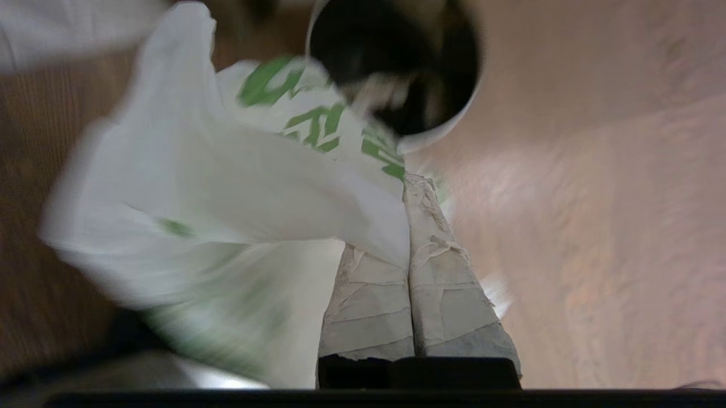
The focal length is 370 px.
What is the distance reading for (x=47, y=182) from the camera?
62.6 centimetres

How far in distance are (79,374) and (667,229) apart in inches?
43.01

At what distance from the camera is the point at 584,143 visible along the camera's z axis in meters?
0.771

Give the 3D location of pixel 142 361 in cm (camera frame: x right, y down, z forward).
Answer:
(-27.3, 19.0, 44.8)

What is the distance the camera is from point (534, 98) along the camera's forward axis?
744mm

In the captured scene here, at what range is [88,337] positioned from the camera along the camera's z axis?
0.672m

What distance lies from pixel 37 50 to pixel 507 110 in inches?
32.90

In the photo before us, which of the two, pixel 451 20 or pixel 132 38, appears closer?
pixel 451 20

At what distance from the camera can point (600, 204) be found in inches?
30.42

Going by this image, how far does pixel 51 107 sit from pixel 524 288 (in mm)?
946

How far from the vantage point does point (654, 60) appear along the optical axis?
757 millimetres

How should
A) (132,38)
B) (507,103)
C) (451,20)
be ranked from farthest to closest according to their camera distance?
(507,103) → (132,38) → (451,20)

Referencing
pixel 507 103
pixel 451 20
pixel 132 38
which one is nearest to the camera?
pixel 451 20

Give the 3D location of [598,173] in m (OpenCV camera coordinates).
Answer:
(0.495, -0.070, 0.767)

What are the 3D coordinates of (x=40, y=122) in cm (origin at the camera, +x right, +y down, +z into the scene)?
(-54.3, -14.2, 61.1)

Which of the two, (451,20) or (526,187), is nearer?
(451,20)

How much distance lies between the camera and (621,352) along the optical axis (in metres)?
0.840

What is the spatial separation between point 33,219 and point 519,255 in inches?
35.94

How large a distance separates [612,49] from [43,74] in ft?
3.501

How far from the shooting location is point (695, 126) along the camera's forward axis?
0.782m

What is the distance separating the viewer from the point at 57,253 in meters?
0.644

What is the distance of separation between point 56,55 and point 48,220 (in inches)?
10.97

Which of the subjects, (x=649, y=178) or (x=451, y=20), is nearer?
(x=451, y=20)
